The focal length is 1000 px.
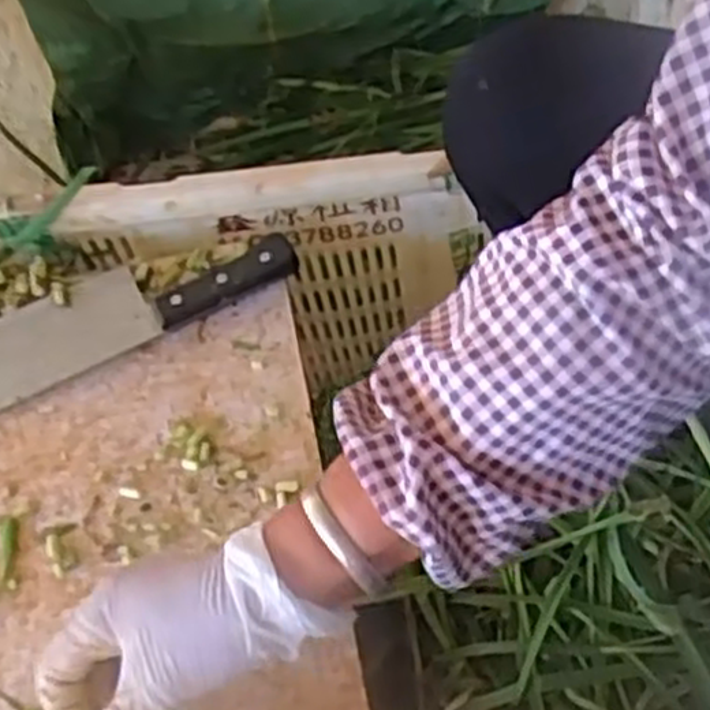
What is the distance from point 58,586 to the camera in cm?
59.8

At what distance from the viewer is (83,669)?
470 mm

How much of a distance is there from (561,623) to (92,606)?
26.2cm

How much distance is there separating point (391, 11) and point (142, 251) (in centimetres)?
45.2

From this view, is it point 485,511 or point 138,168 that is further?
point 138,168

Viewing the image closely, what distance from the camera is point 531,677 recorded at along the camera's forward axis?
536mm

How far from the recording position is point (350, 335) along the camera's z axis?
2.911 feet

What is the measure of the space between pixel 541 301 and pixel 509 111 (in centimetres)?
17.7

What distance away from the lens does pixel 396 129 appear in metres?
1.019

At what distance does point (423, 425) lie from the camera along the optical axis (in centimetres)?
43.3

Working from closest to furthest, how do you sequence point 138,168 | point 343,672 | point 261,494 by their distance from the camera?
point 343,672, point 261,494, point 138,168

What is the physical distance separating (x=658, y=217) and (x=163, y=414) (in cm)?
37.2

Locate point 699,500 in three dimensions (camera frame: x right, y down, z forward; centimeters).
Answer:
(20.5, 8.6, 57.1)

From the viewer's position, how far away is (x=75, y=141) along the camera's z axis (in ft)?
3.740

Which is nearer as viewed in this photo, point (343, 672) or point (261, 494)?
point (343, 672)

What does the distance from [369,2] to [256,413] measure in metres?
0.569

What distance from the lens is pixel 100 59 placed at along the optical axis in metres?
1.028

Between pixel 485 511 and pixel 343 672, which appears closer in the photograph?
pixel 485 511

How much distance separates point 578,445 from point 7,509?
0.361m

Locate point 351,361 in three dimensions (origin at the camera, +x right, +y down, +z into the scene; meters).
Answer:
(0.000, 0.005, 0.931)

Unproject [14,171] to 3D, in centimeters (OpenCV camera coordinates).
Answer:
(-31.6, -17.4, 99.7)

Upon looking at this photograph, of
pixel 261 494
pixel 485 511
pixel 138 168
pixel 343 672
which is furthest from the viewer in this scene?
pixel 138 168

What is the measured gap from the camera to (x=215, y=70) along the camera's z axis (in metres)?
1.116
